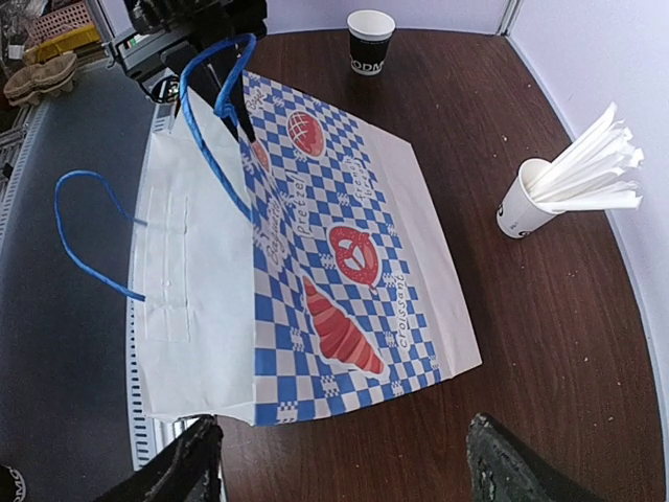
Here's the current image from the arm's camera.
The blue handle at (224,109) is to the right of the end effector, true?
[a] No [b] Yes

a

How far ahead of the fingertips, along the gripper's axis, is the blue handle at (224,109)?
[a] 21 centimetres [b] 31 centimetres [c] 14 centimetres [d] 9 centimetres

c

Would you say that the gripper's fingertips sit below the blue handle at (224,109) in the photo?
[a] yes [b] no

a

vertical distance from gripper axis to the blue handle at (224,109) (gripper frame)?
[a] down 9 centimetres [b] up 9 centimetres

b

